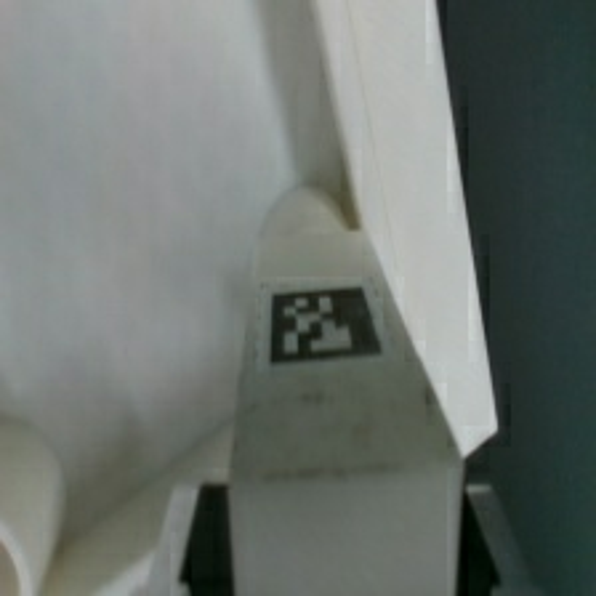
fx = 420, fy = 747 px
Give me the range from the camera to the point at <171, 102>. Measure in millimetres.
130
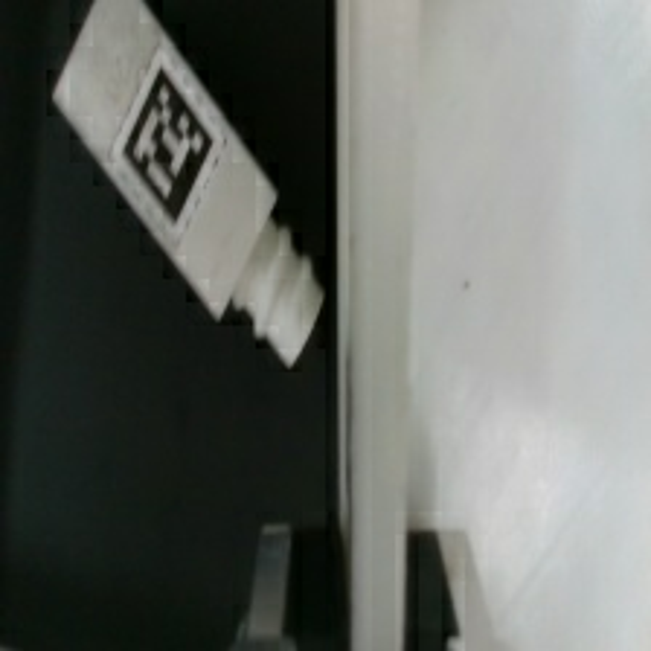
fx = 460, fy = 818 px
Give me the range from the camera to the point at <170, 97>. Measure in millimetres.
141
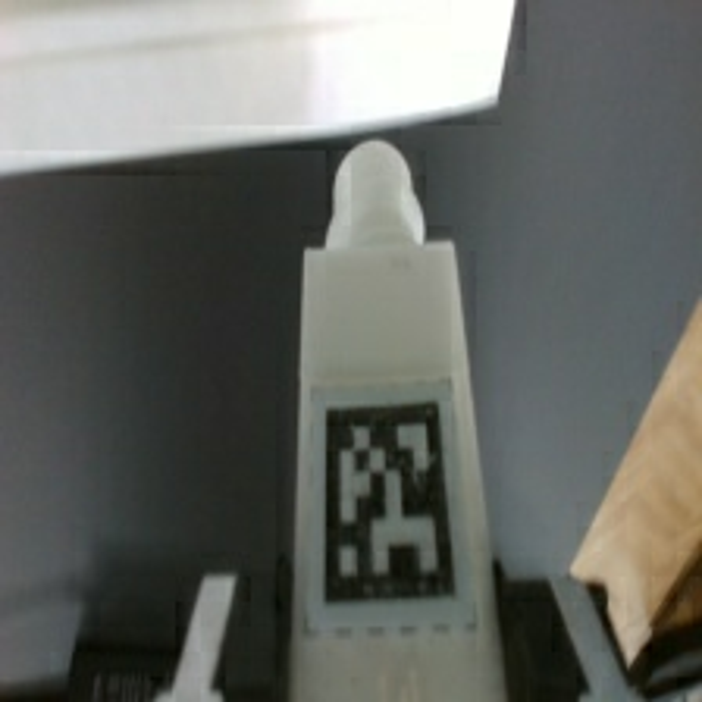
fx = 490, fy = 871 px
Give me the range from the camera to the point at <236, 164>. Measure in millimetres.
203
